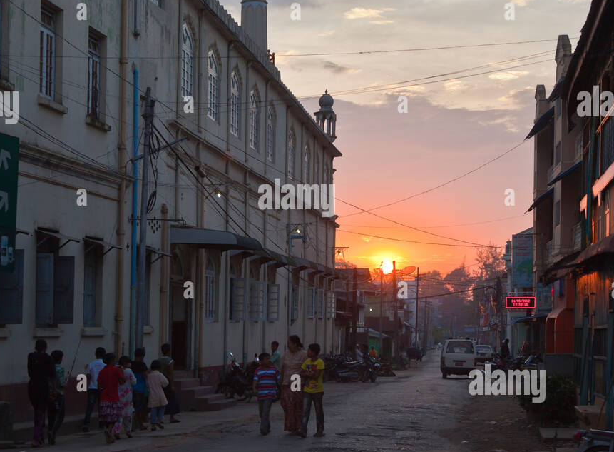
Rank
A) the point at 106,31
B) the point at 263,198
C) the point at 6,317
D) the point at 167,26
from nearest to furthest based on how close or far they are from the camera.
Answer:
the point at 6,317, the point at 106,31, the point at 167,26, the point at 263,198

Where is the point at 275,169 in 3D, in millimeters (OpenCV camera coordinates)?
(-1262, -2261, 41127)

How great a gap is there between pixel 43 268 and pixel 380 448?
757cm

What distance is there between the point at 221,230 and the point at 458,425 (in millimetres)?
12036

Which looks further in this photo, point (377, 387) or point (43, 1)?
point (377, 387)

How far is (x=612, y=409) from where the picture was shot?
55.6 feet

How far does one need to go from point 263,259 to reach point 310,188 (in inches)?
490

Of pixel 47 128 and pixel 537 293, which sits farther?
pixel 537 293

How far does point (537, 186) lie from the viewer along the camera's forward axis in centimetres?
4449

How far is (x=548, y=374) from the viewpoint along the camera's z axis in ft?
73.6

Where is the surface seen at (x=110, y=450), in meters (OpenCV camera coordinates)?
(-3.11, 3.54, 16.12)

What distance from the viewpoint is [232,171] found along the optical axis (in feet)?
112

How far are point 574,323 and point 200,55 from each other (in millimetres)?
13220

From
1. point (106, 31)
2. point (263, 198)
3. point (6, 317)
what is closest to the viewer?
point (6, 317)

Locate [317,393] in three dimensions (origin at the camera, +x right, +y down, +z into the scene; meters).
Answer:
(0.19, 2.99, 18.30)

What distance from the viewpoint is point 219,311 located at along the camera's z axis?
3215cm

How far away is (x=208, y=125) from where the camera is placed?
102 feet

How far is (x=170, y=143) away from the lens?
26.1 metres

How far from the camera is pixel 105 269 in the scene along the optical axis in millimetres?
23294

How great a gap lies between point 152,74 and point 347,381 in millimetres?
21244

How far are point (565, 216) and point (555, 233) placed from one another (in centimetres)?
198

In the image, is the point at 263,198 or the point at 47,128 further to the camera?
the point at 263,198

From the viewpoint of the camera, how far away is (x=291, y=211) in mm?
44155
